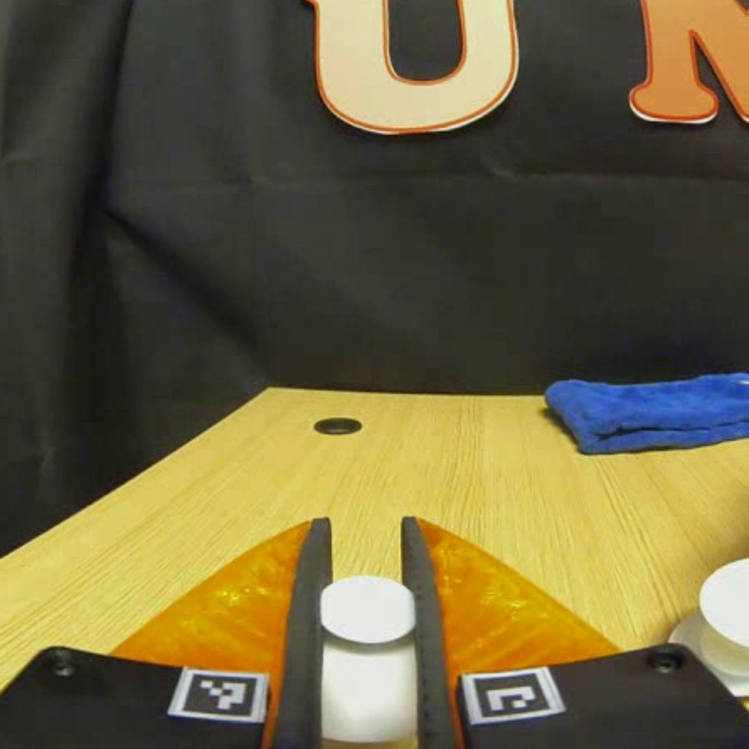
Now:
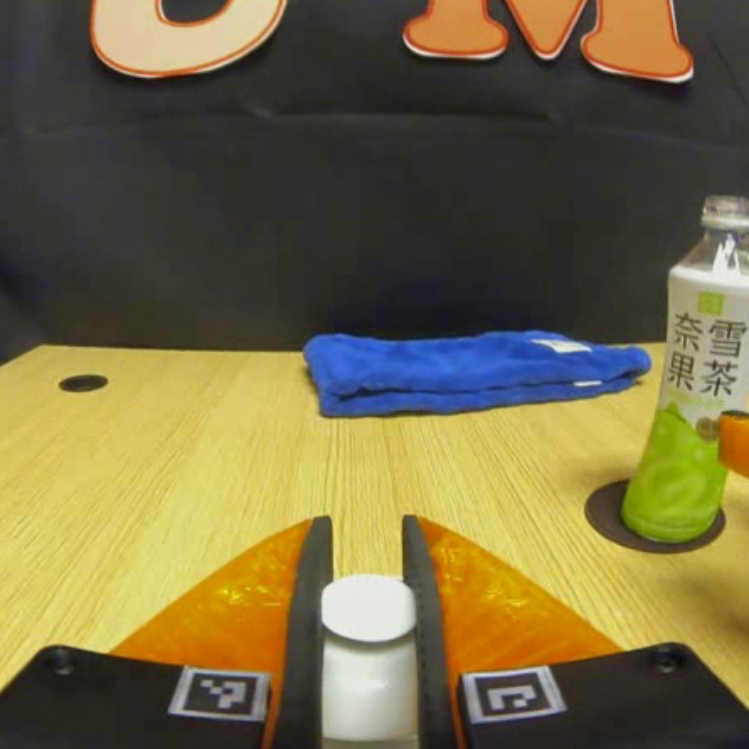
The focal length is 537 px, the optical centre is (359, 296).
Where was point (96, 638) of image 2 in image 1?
hidden
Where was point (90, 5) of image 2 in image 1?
[312, 57]
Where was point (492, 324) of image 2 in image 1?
[704, 367]
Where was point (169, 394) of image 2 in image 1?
[429, 436]
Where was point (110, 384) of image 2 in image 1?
[365, 427]
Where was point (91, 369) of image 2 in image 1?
[338, 412]
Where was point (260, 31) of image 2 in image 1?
[496, 93]
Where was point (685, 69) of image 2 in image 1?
out of view
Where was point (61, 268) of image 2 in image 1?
[297, 314]
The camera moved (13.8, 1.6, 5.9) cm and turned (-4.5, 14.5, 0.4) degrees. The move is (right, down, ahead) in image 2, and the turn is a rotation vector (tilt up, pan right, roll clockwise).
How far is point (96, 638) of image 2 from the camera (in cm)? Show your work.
Same point in image 1: hidden, so can't triangulate
Estimated depth ≈ 19.1 cm
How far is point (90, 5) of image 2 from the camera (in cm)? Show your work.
Same point in image 1: (312, 57)
Lens distortion: too large to triangulate
Estimated depth ≈ 59.1 cm
